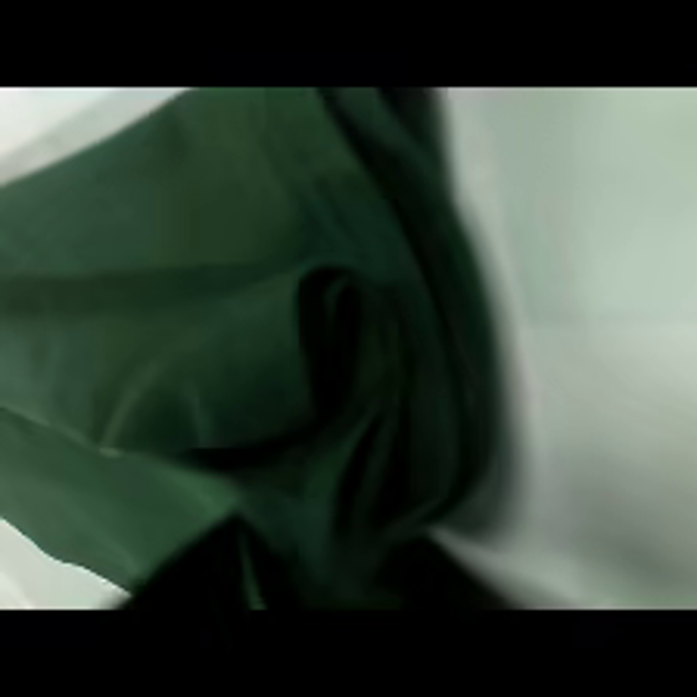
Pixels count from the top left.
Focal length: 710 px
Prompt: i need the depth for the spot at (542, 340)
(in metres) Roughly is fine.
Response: 0.14 m

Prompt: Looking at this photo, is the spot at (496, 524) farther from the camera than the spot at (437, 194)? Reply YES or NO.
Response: YES

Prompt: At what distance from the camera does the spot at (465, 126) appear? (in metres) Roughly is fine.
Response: 0.13 m

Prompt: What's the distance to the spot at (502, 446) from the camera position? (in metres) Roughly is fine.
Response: 0.15 m

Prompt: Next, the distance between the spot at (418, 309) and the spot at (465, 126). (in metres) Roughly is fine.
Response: 0.04 m

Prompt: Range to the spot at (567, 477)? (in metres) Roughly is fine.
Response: 0.15 m

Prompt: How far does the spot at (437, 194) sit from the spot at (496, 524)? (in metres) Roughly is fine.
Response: 0.08 m

